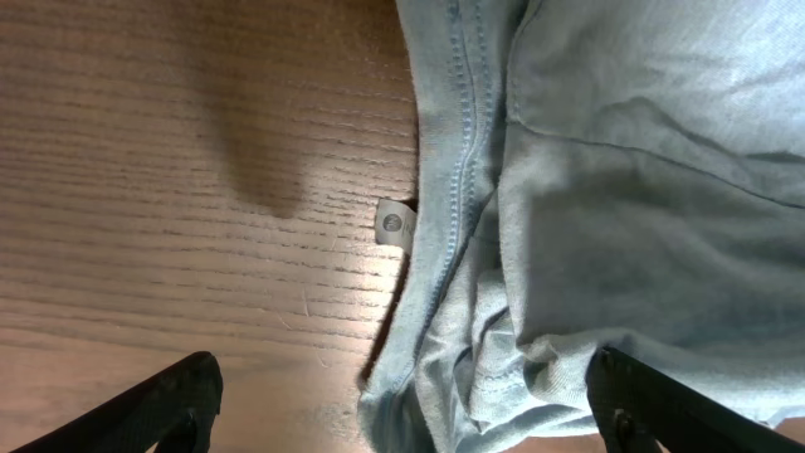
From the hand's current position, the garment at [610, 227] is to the right.
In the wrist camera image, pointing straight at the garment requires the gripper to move up.
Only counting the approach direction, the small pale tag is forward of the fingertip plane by 5.2cm.
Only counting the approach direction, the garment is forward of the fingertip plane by 4.3cm.
